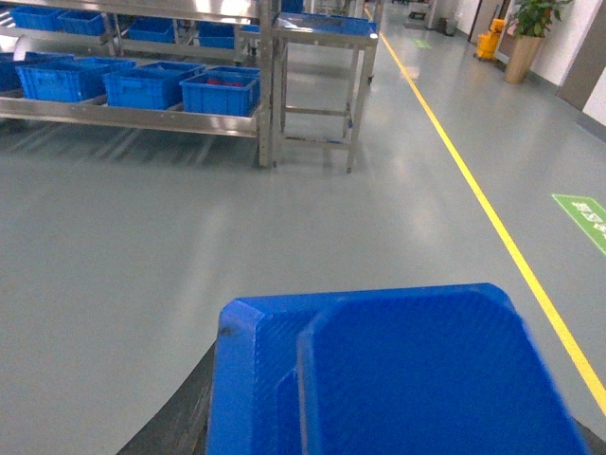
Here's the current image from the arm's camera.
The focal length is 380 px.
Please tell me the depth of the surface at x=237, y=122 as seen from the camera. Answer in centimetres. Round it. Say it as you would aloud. two hundred three centimetres
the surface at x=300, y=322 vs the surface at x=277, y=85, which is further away the surface at x=277, y=85
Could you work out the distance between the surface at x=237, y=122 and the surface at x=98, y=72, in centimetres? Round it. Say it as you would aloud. ninety-one centimetres
